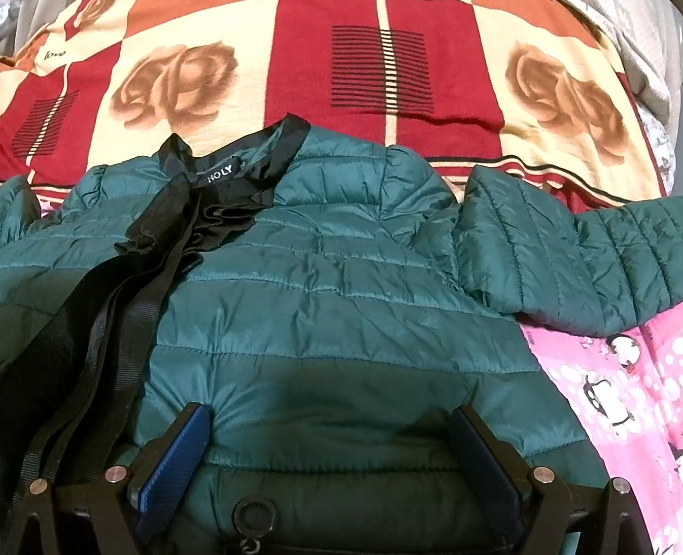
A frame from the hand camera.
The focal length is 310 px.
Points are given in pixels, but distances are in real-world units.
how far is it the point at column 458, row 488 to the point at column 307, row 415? ~5.8 cm.
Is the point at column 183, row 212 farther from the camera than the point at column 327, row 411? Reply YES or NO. YES.
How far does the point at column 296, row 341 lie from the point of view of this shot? ~12.7 cm.
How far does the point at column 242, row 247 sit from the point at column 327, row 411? ~13.2 cm.
